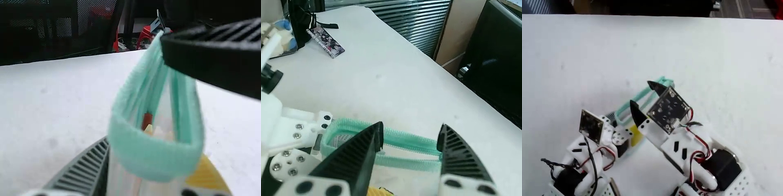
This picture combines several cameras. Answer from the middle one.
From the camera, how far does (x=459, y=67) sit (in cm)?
159.6

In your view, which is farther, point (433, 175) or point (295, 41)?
point (295, 41)

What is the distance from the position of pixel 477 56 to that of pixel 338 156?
66.2 centimetres

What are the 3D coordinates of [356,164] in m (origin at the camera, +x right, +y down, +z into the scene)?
(-0.019, 0.032, 0.090)

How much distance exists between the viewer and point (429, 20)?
1153 mm

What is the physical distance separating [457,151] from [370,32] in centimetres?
59.7

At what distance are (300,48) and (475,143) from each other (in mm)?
496

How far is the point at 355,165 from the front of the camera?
89 mm

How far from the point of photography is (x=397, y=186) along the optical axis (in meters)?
0.312

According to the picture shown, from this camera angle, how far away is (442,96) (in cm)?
48.4

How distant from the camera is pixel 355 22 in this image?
2.130ft

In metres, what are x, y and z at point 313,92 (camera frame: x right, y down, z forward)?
(-0.182, -0.014, 0.409)

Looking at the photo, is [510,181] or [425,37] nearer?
[510,181]

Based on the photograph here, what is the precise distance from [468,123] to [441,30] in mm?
814

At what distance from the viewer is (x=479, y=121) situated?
17.72 inches

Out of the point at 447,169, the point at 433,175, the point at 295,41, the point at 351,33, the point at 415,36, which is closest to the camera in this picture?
the point at 447,169

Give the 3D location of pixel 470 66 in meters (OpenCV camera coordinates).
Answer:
(0.294, -0.124, 0.726)

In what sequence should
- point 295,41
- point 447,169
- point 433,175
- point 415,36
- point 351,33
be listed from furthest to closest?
point 415,36
point 351,33
point 295,41
point 433,175
point 447,169

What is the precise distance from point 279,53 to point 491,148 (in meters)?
0.537

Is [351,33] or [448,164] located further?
[351,33]

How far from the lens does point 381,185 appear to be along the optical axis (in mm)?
308

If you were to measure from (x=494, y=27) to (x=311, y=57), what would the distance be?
0.506 metres

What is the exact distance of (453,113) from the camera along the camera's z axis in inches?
17.81
